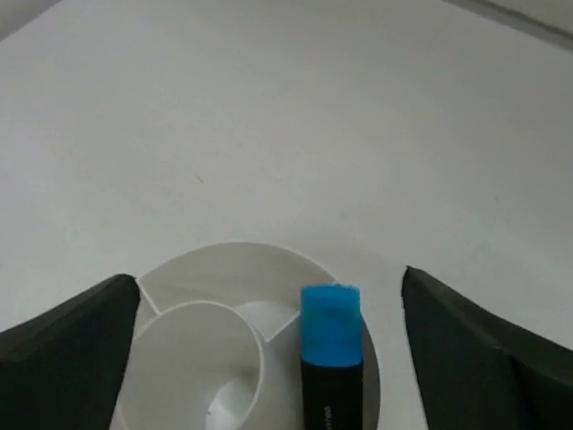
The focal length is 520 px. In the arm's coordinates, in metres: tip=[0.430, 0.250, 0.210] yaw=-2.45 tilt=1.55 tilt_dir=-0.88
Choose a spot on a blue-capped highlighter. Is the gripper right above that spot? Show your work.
Blue-capped highlighter: pixel (330, 308)
Where the gripper would land: (323, 395)
Offset right in the image ~ 0.008 m
Offset up in the image ~ 0.027 m
Image right, in the arm's axes = (cos(yaw), sin(yaw)) = (cos(-2.45), sin(-2.45)) = (-0.770, -0.638)
Image up, in the arm's axes = (-sin(yaw), cos(yaw)) = (0.638, -0.770)
Move = offset right * image right + offset up * image up = 0.008 * (-0.770, -0.638) + 0.027 * (0.638, -0.770) = (0.011, -0.026) m
Goal = tip + move = (0.430, 0.250) + (0.011, -0.026) = (0.441, 0.224) m
Length of the move = sqrt(0.011**2 + (-0.026)**2) = 0.028 m
Lined up (within 0.02 m)? 0.028 >= 0.02, so no
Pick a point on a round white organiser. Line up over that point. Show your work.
Round white organiser: pixel (208, 420)
Where the gripper would land: (323, 395)
Offset right in the image ~ -0.074 m
Offset up in the image ~ 0.012 m (as if seen from straight overhead; perspective puts the point's pixel below the landing spot)
Image right, in the arm's axes = (cos(yaw), sin(yaw)) = (cos(-2.45), sin(-2.45)) = (-0.770, -0.638)
Image up, in the arm's axes = (-sin(yaw), cos(yaw)) = (0.638, -0.770)
Move = offset right * image right + offset up * image up = -0.074 * (-0.770, -0.638) + 0.012 * (0.638, -0.770) = (0.065, 0.038) m
Goal = tip + move = (0.430, 0.250) + (0.065, 0.038) = (0.495, 0.288) m
Length of the move = sqrt(0.065**2 + 0.038**2) = 0.075 m
Already lined up (within 0.02 m)? 0.075 >= 0.02, so no
